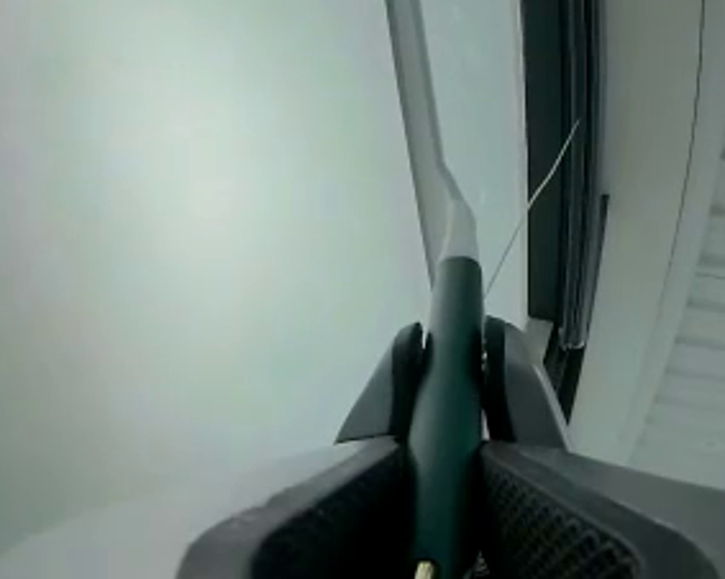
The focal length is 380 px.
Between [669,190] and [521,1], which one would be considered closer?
[521,1]

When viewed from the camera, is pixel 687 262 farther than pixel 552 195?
Yes

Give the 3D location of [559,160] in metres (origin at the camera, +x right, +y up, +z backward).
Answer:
(0.270, 0.180, -0.469)

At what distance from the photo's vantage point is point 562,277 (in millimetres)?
569

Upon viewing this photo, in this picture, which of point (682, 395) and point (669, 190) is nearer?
point (669, 190)

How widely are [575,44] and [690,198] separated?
103.8 cm

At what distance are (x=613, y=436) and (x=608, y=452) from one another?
0.16 metres

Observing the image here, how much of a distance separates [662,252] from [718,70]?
0.65 m

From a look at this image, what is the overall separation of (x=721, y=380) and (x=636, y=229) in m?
1.05

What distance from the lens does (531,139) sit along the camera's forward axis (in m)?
0.49

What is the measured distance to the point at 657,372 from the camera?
1.41 m

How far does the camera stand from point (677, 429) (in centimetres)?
165.3

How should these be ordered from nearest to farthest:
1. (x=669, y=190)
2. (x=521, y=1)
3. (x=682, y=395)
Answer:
(x=521, y=1) < (x=669, y=190) < (x=682, y=395)

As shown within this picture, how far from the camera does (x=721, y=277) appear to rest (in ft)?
3.81

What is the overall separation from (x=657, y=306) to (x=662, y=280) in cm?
12.8

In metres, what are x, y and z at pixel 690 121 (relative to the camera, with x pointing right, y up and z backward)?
(0.962, 0.498, -0.826)

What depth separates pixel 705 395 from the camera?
4.766 feet

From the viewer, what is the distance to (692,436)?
1.62 m

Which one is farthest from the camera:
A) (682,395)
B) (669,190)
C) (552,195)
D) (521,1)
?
(682,395)

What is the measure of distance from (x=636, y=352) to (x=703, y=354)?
407mm

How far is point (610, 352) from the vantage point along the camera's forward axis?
4.774 feet

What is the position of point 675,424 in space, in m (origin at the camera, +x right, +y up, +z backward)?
(1.668, -0.789, -1.644)

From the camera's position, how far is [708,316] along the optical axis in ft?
4.16
